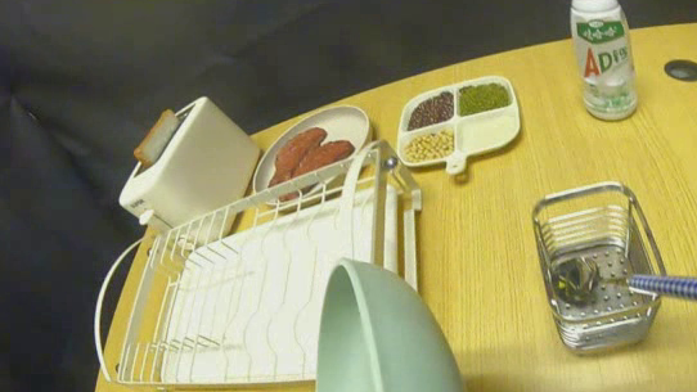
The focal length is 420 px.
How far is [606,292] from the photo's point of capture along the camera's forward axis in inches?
10.18

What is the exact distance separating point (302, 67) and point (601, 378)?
752 mm

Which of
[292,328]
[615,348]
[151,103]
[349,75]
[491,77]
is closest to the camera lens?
[615,348]

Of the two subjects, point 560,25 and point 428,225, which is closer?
point 428,225

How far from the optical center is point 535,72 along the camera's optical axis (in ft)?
1.749

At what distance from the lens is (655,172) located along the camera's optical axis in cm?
32.8

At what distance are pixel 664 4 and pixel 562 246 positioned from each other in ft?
2.072

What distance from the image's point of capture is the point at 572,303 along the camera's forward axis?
0.266 m

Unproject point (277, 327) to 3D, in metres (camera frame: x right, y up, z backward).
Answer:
(-0.081, -0.155, -0.428)

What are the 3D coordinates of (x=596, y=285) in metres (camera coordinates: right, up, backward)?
(0.182, -0.074, -0.267)

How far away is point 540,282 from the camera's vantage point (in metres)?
0.317

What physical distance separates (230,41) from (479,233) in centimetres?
63.7

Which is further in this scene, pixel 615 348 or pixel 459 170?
pixel 459 170

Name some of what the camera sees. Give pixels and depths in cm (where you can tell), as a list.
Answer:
- small metal basket [597,273]: 27.7 cm
- white toaster [188,161]: 57.2 cm
- small bottle [605,48]: 33.0 cm
- white wire dish rack [250,292]
- spoon [650,285]

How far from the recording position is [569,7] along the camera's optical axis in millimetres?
595

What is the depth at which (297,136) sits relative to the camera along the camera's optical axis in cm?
66.7

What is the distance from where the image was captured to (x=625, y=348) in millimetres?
236

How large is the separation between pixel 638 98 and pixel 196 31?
2.468 feet
